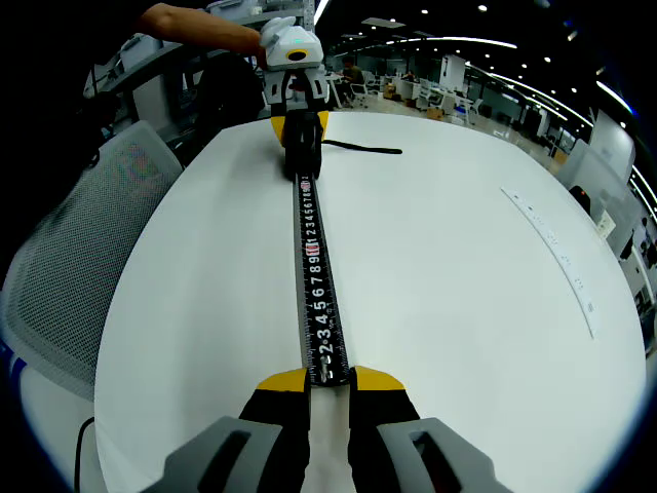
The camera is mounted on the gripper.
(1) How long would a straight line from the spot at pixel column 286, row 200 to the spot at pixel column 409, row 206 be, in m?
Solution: Just about 0.138 meters.
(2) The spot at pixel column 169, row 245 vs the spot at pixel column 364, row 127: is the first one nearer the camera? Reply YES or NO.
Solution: YES
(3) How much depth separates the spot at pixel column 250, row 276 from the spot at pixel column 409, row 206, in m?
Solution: It's 0.060 meters deeper.
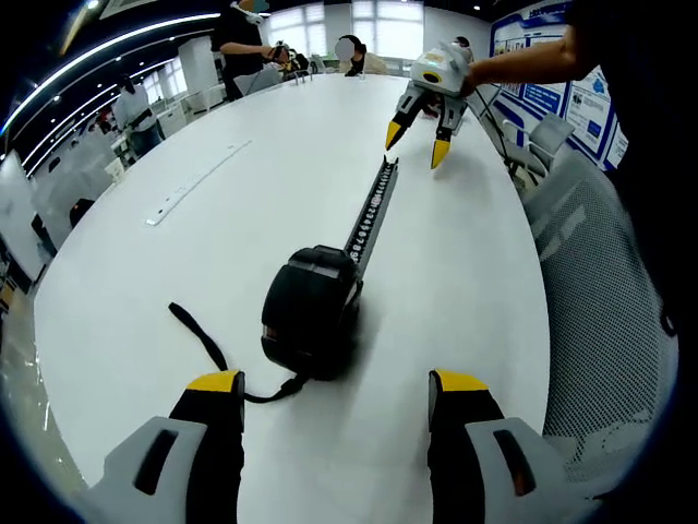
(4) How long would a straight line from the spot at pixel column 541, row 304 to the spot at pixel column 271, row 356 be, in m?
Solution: Just about 0.291 meters.
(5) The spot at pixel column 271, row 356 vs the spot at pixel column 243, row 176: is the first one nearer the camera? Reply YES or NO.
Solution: YES
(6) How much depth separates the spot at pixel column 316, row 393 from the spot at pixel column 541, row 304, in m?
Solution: It's 0.034 meters deeper.
